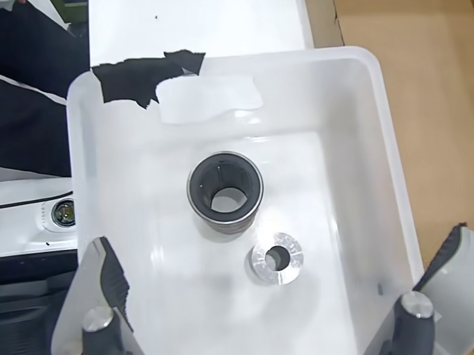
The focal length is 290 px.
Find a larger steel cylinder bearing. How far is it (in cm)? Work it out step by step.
Location: (227, 170)
Endpoints: (199, 164), (254, 216)
Size in pixels = sqrt((254 - 199)^2 + (216 - 164)^2) = 76 px
True size: about 5.3 cm
Distance from the camera = focal length * true size / size in pixels = 290 * 5.3 / 76 = 20.2 cm
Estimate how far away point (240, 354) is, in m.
0.246
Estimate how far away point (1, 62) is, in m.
0.472
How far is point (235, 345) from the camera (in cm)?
24.7
